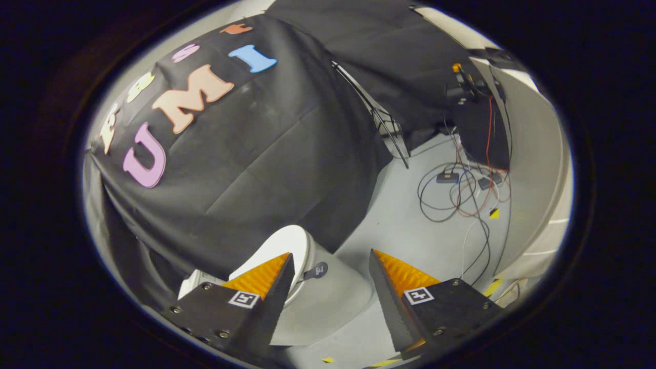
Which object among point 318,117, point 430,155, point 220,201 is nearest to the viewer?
point 220,201

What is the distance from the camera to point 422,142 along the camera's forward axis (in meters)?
0.978

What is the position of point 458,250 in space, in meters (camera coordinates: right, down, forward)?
(0.414, 0.224, 0.402)

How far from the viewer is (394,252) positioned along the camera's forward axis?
584 mm

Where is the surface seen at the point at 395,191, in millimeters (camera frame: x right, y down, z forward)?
(336, 4, 842)

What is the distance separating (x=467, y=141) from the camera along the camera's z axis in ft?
1.807

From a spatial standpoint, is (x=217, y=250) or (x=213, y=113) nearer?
(x=213, y=113)

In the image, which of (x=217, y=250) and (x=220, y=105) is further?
(x=217, y=250)

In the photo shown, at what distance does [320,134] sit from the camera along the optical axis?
762 millimetres

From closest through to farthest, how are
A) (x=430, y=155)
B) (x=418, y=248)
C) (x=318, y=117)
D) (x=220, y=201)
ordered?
(x=418, y=248)
(x=220, y=201)
(x=318, y=117)
(x=430, y=155)

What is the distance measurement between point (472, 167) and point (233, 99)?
116.5cm

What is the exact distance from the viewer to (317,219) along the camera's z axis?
0.852m

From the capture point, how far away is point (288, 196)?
774 millimetres

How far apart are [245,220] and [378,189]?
744mm

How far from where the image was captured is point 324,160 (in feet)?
2.624

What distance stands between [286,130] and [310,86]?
30.7 centimetres

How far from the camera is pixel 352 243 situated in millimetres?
775

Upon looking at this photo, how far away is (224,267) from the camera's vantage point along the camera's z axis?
27.57 inches

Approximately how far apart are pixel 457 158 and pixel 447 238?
0.498 metres

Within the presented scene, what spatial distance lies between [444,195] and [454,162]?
0.247 m

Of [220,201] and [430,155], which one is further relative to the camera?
[430,155]

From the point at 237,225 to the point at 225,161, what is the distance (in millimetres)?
348

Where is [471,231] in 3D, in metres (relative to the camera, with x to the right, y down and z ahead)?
(0.475, 0.159, 0.411)
